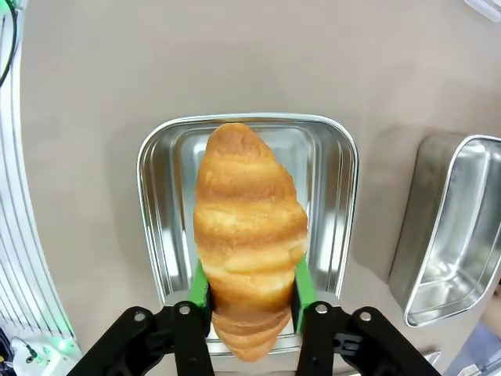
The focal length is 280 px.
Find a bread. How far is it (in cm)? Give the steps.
Position in the image: (249, 218)
Edge pixels: (196, 242), (304, 242)
Span in pixels = 304 - 196 = 108 px
Actual span ≈ 4.8 cm
Distance from the camera = focal length * actual span / span in pixels = 280 * 4.8 / 108 = 12.4 cm
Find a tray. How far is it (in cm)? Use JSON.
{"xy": [315, 149], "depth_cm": 20.6}
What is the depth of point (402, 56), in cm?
19.1
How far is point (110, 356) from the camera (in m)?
0.074
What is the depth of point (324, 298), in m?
0.108
